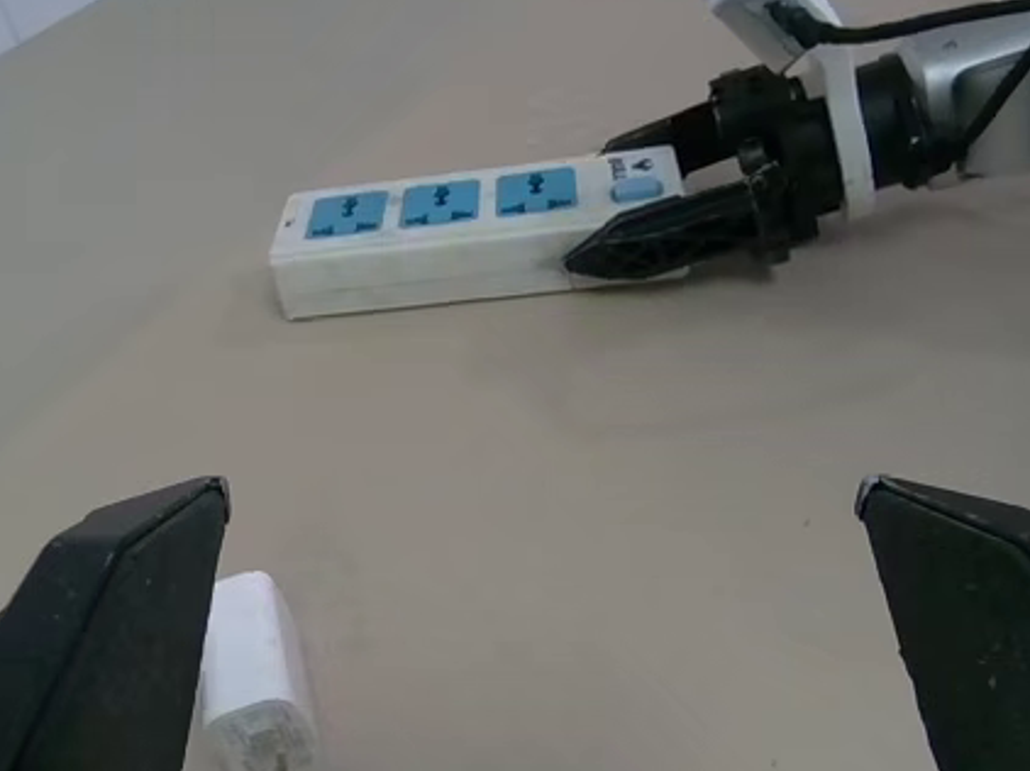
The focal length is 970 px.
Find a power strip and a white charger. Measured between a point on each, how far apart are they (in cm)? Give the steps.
Power strip: pixel (450, 240), depth ≈ 38.5 cm
White charger: pixel (257, 684), depth ≈ 24.3 cm
Offset in the image plane ≈ 15.0 cm
Depth offset = 38.5 − 24.3 = 14.2 cm
Straight-line distance = √(offset in the image plane² + depth offset²) = √(15.0² + 14.2²) = 20.7 cm
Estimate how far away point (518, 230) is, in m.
0.380
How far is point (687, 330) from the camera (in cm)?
36.8
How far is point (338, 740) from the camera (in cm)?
26.7
